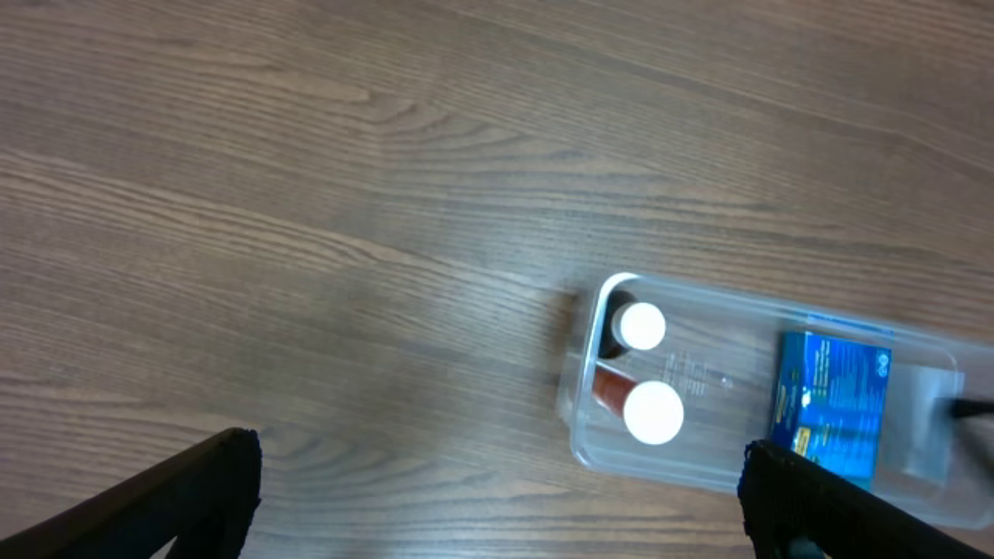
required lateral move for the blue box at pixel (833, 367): right
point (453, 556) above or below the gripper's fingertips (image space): below
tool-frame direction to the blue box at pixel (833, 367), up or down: down
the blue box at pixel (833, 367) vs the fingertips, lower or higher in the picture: higher
